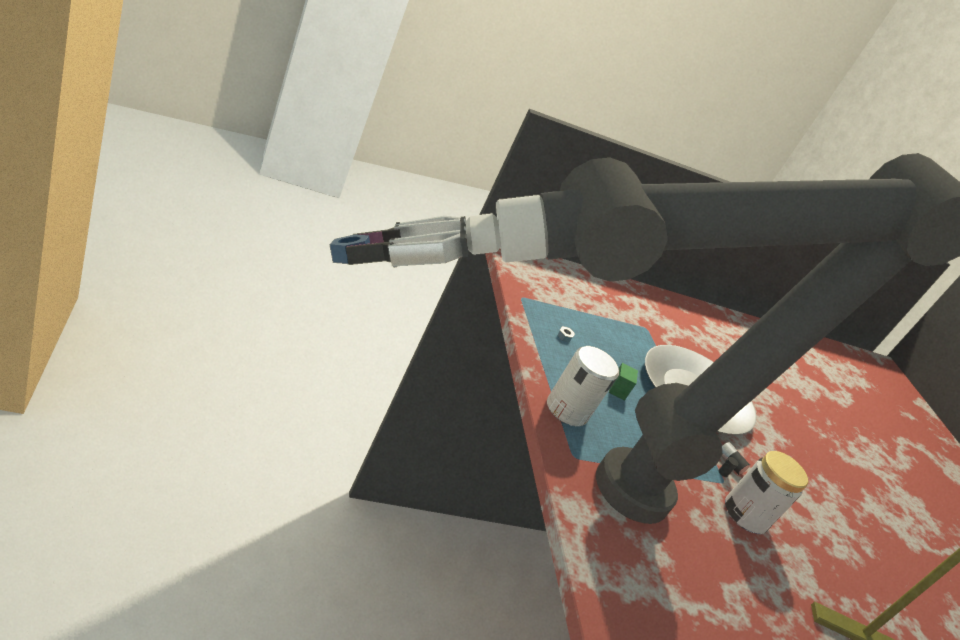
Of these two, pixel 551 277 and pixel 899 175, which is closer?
pixel 899 175

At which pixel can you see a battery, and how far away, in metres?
[737,456], 1.323 metres

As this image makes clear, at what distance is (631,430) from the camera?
4.274 feet

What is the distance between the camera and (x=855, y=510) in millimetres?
1385

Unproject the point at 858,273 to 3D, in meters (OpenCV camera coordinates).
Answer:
(0.446, -0.055, 0.936)

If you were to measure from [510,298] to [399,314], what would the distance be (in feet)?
4.95

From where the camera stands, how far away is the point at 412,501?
222.6cm

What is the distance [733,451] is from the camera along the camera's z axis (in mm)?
1329

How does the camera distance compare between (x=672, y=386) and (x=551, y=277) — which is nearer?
(x=672, y=386)

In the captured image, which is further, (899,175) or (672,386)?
(672,386)

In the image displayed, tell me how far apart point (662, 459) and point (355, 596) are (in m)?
1.16

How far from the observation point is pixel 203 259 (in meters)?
2.73

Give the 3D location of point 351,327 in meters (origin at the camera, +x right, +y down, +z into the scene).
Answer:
(-0.448, 0.026, 2.769)

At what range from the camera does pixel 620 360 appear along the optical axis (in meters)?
1.46

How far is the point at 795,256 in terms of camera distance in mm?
1845

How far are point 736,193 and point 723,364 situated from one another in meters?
0.28

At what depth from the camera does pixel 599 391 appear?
1203 mm

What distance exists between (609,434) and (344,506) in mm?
1103
